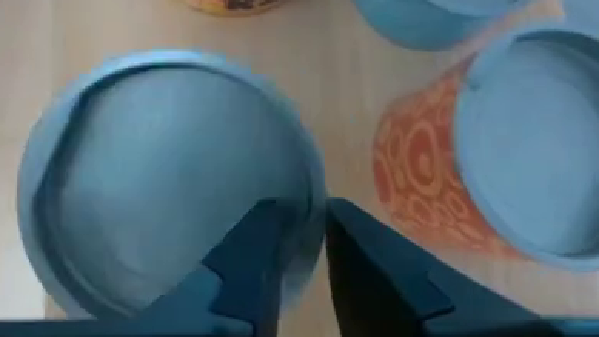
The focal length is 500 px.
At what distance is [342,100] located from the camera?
0.566 ft

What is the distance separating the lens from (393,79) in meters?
0.178

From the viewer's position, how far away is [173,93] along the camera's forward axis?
108 mm

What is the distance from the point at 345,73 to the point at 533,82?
0.062 metres

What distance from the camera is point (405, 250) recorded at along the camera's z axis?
82 millimetres

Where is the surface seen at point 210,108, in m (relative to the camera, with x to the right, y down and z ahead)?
(-0.020, -0.013, 0.110)

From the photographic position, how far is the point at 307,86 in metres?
0.170

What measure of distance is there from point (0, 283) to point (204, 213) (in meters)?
0.228

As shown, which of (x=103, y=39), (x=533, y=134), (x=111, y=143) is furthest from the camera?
(x=103, y=39)

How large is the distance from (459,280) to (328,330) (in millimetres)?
100

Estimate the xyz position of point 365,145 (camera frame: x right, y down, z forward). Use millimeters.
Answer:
(22, -8, 173)

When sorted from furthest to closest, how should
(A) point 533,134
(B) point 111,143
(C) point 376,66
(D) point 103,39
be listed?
(C) point 376,66
(D) point 103,39
(A) point 533,134
(B) point 111,143

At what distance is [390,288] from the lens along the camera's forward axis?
70mm

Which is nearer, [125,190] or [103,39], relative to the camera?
[125,190]

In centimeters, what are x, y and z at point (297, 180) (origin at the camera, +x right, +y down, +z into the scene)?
(-0.1, 0.3, 11.2)

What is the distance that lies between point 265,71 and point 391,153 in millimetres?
50

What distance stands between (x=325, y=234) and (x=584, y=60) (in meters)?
0.085

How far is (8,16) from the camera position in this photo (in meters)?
0.289

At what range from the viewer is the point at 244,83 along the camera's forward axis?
10.9 centimetres

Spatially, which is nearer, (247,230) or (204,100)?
(247,230)

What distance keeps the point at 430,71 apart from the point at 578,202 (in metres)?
0.071

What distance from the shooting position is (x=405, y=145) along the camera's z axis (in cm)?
15.4
